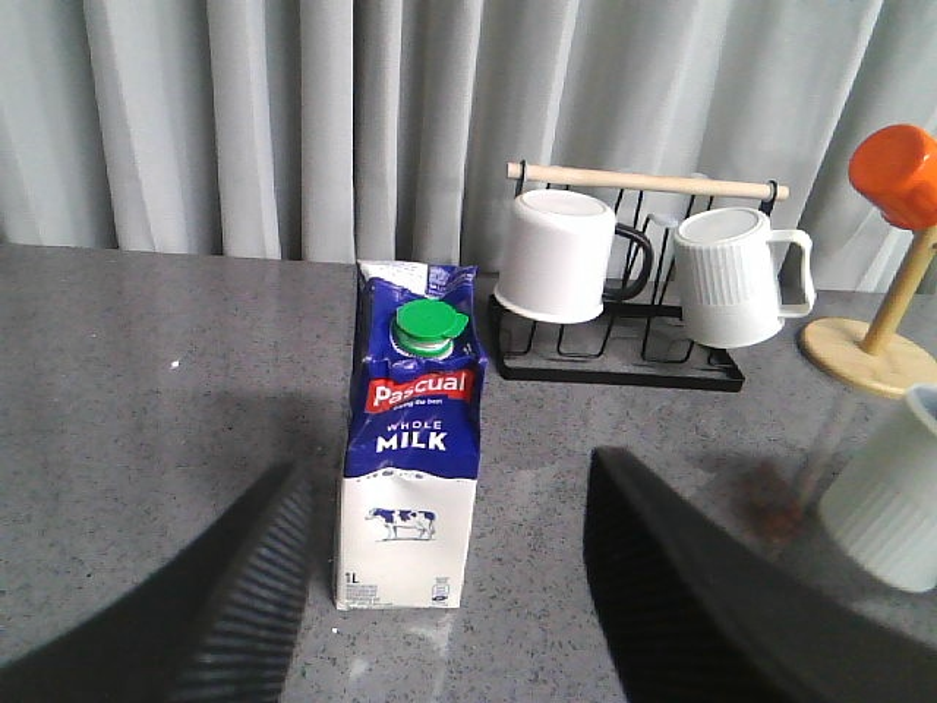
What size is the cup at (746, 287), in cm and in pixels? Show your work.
Real size ≈ 11.4 cm
Edges: (740, 207), (751, 342)
Apparent size = √((751 - 740)² + (342 - 207)²) = 135 px
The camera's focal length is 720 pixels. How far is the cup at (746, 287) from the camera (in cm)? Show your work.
Depth = focal length · real size / apparent size = 720 · 11.4 / 135 = 60.8 cm
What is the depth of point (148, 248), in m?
0.762
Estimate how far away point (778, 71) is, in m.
0.720
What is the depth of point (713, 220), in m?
0.611
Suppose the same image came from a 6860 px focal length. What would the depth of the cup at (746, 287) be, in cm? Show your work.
Depth = focal length · real size / apparent size = 6860 · 11.4 / 135 = 579.3 cm
